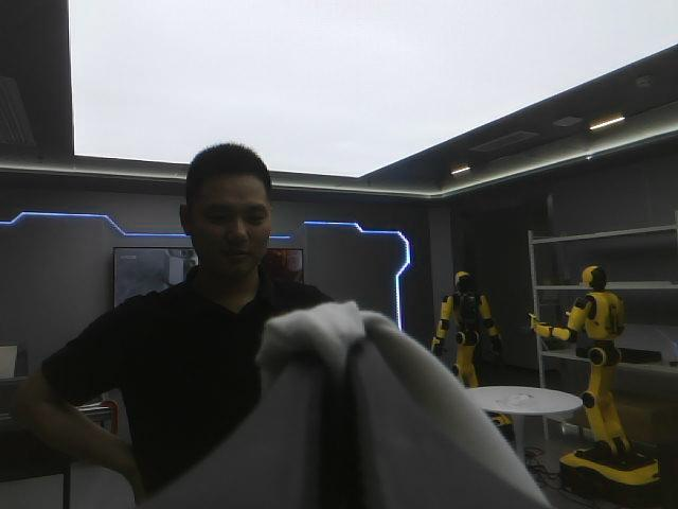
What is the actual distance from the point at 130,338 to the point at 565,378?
433.0cm

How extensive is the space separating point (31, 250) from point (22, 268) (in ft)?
0.465

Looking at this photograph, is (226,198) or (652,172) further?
(652,172)

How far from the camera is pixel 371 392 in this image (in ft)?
0.287

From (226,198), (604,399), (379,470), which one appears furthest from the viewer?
(604,399)

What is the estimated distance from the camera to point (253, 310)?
93.5 centimetres

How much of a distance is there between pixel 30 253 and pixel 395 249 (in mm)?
2952

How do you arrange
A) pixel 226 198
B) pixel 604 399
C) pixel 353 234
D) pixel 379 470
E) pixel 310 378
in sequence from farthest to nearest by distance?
pixel 353 234
pixel 604 399
pixel 226 198
pixel 310 378
pixel 379 470

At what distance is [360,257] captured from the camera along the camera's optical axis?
465.6cm

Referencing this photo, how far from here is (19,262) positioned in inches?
150.74

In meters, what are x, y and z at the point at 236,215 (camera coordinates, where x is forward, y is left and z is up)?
(0.850, 0.159, 0.021)

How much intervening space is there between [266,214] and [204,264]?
0.442 ft

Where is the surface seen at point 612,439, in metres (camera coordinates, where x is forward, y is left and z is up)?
(3.171, -1.665, -1.266)

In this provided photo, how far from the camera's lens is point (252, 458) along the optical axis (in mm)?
69

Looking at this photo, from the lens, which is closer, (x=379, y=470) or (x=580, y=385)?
(x=379, y=470)

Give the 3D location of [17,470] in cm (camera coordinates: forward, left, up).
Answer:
(220.9, 132.6, -101.2)

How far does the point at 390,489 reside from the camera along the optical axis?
62 mm

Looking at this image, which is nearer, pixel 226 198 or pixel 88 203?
pixel 226 198

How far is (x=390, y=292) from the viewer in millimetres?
4726

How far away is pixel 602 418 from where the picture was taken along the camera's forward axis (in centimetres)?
318.1

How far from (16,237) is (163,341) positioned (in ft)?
11.774

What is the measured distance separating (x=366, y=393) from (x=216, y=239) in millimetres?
790

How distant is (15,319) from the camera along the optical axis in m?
3.741
